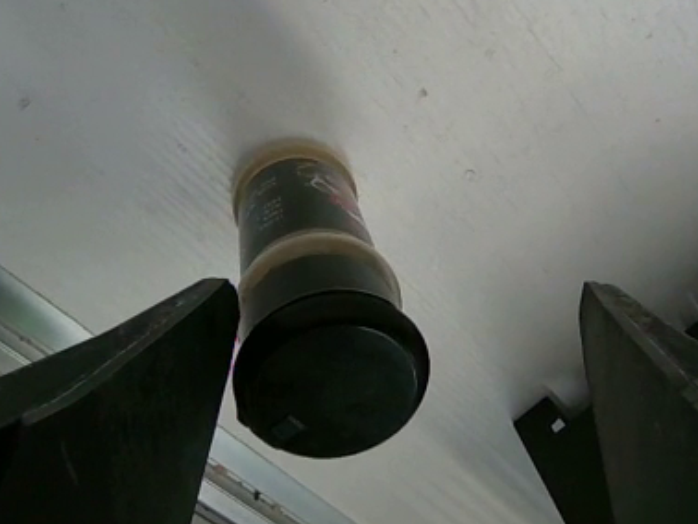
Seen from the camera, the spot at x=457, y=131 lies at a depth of twenty-four centimetres.
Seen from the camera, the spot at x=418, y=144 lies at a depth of twenty-four centimetres.
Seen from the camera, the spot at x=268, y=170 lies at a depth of twenty-two centimetres.
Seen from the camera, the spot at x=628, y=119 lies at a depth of twenty-five centimetres.
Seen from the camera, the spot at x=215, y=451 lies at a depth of thirty centimetres.
